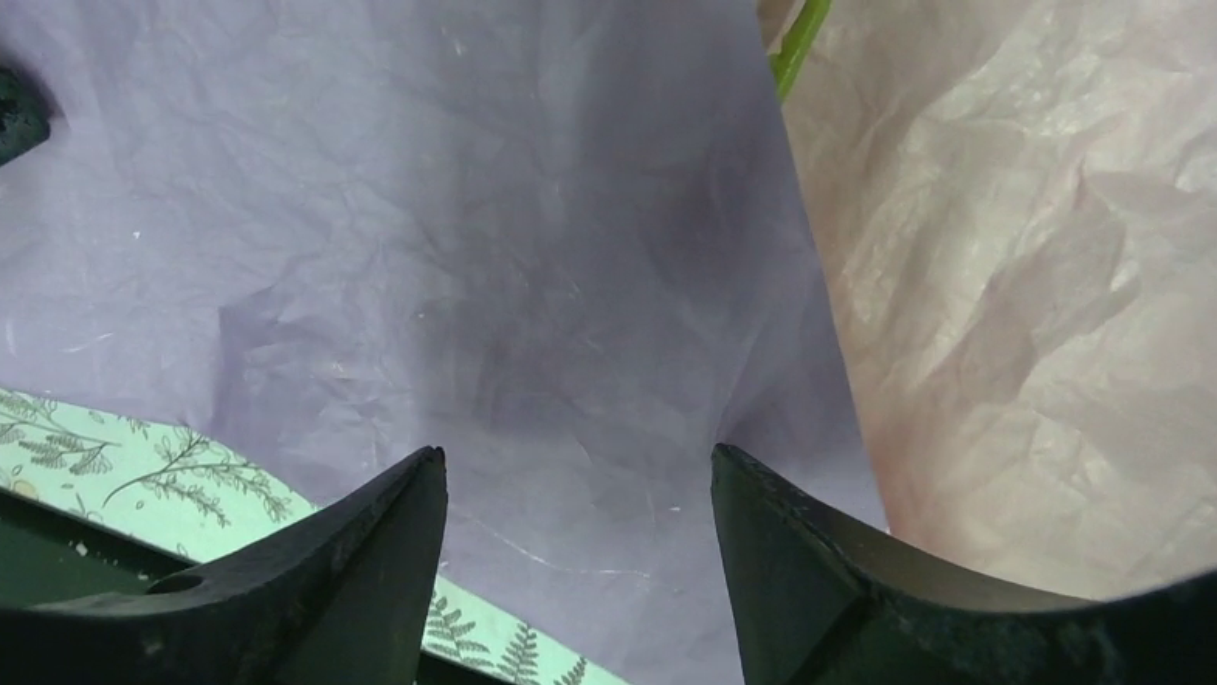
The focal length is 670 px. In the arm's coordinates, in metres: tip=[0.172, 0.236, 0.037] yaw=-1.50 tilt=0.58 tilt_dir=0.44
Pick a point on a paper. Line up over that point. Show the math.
Paper: at (380, 228)
Where the gripper would land: (609, 405)
Offset right in the picture ≈ -0.060 m
Offset up in the picture ≈ 0.046 m
Picture right, in the arm's axes = (cos(yaw), sin(yaw)) = (cos(-1.50), sin(-1.50)) = (0.071, -0.997)
Picture up, in the arm's axes = (-sin(yaw), cos(yaw)) = (0.997, 0.071)
Move = offset right × picture right + offset up × picture up = -0.060 × (0.071, -0.997) + 0.046 × (0.997, 0.071) = (0.042, 0.063) m
New position = tip + move = (0.172, 0.236) + (0.042, 0.063) = (0.214, 0.299) m
Length of the move = √(0.042² + 0.063²) = 0.076 m
Already lined up (within 0.02 m)? 0.076 ≥ 0.02, so no
